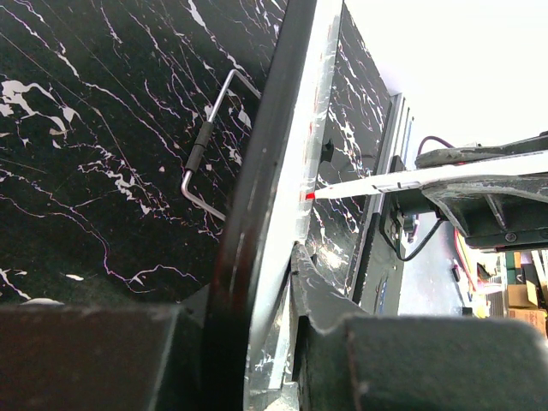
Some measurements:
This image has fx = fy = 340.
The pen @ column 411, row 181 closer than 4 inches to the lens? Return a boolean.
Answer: False
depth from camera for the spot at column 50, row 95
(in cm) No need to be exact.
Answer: Estimated at 21 centimeters.
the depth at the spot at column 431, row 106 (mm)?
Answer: Depth: 810 millimeters.
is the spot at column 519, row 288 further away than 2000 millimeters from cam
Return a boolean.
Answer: True
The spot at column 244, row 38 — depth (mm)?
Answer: About 374 millimeters from the camera.
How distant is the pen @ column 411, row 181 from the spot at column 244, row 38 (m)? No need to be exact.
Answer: approx 0.29 meters
